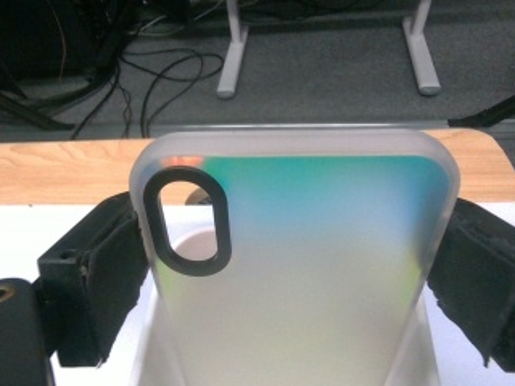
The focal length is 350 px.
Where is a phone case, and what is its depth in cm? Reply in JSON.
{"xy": [288, 309], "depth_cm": 9.1}
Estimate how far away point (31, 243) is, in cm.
26.9
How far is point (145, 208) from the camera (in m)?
0.078
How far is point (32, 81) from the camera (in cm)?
146.4
